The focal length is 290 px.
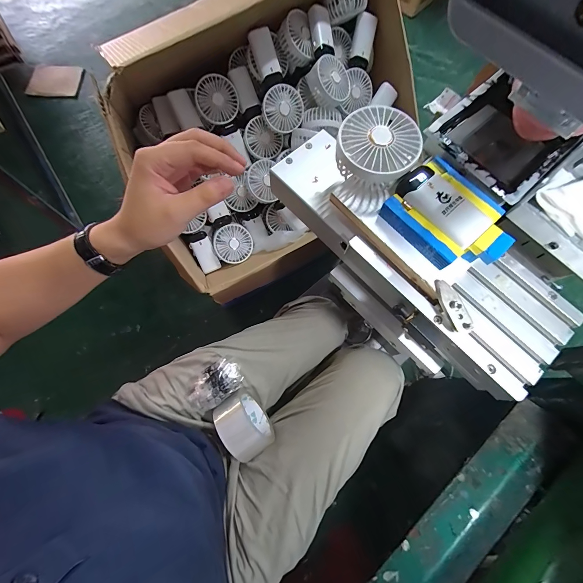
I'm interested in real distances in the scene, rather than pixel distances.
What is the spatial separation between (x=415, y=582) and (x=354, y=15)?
40.19 inches

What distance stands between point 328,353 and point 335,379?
82 millimetres

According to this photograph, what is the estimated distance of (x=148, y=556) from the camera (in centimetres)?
23.3

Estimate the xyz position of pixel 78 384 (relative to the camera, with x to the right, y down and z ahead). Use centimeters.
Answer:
(-79.1, 34.5, 107.2)

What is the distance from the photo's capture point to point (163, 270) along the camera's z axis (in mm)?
1143

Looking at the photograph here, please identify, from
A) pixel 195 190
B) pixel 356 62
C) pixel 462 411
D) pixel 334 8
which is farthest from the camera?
pixel 462 411

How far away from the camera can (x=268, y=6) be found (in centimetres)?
52.5

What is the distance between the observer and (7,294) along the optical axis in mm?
315

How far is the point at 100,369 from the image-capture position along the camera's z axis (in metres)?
1.099

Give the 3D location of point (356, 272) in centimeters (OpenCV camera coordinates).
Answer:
(9.3, -2.8, 41.4)

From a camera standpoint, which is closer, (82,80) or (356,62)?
(356,62)

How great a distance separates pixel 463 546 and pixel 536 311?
0.377 meters

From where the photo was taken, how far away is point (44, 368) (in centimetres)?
105.3

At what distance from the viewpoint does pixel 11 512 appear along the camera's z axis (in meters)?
0.182

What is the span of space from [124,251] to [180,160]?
116 mm

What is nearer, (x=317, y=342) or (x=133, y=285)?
(x=317, y=342)

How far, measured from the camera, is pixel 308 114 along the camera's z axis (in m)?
0.620

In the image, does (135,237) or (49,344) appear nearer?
(135,237)

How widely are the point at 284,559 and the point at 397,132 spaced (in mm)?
563

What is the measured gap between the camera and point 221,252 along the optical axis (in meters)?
0.674

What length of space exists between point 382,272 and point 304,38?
1.838ft

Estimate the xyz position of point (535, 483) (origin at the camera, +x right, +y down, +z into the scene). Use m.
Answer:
(0.377, 0.297, 0.448)

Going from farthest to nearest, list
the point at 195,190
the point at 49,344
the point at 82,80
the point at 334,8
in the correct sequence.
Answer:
1. the point at 82,80
2. the point at 49,344
3. the point at 334,8
4. the point at 195,190
